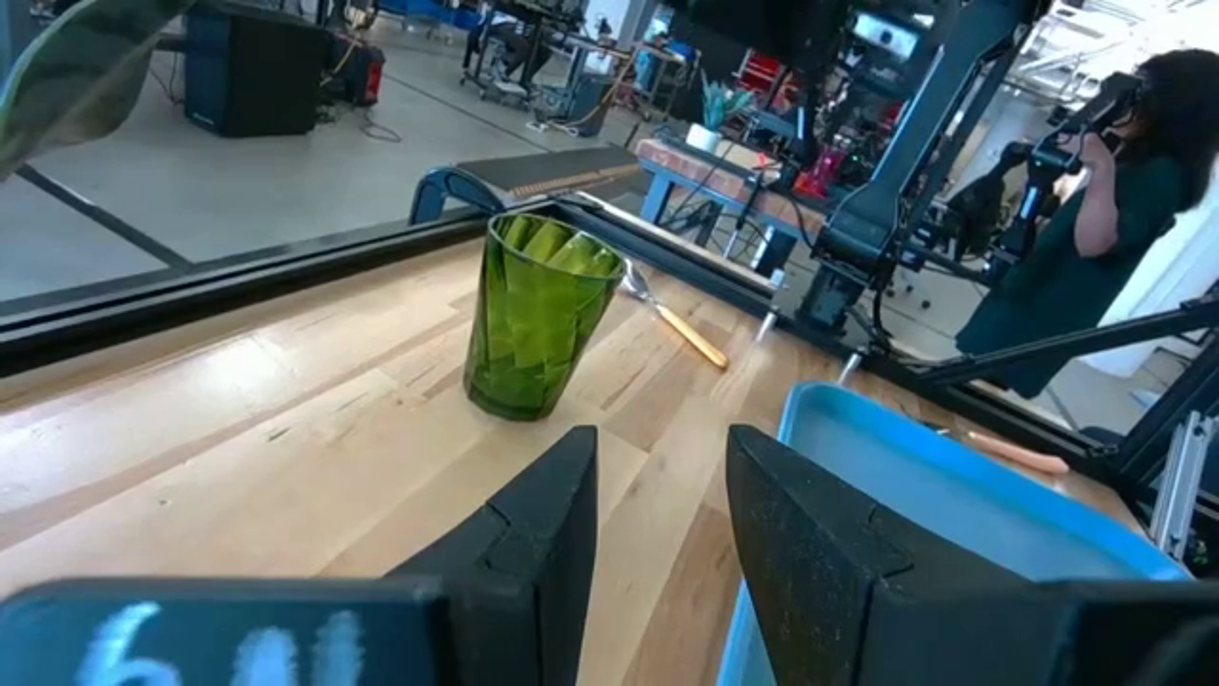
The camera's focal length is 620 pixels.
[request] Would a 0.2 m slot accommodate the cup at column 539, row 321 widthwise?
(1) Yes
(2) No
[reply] 1
